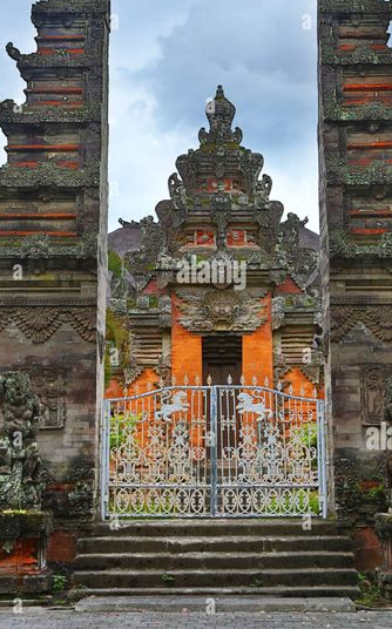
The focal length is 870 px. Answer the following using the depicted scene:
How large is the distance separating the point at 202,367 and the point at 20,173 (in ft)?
28.1

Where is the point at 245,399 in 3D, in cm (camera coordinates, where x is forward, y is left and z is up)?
(1218, -70, -119)

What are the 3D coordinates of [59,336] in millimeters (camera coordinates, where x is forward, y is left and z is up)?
(11766, 1849, -293)

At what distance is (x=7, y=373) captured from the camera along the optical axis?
10.6m

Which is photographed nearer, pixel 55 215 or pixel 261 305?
pixel 55 215

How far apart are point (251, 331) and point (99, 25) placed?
8.68m

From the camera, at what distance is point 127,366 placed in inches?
783

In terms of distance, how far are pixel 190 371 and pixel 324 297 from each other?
782cm

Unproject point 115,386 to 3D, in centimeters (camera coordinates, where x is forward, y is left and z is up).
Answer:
(2006, 185, -166)

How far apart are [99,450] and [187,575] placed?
230 centimetres

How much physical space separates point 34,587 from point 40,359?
10.1 feet

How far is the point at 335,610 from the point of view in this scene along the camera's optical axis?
30.8 feet

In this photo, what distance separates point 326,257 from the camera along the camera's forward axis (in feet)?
38.8

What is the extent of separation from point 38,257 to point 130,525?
12.4 ft

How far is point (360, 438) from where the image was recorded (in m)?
11.3

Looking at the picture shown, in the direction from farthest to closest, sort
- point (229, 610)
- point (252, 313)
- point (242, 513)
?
point (252, 313) → point (242, 513) → point (229, 610)

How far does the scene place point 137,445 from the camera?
11.9 metres

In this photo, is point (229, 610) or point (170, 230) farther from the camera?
point (170, 230)

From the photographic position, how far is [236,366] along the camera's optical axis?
66.2ft

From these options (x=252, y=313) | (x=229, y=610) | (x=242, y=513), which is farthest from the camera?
(x=252, y=313)

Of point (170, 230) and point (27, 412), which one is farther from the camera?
point (170, 230)

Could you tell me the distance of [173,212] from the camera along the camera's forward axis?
66.4 ft

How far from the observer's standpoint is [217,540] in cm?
1083
